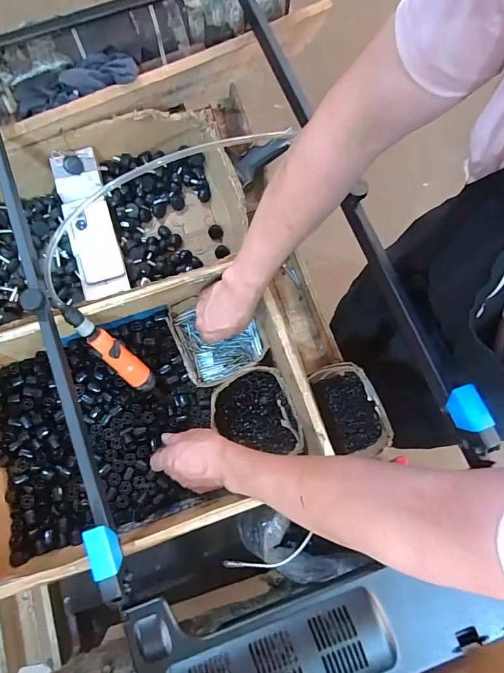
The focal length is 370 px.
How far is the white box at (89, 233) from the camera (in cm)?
70.8
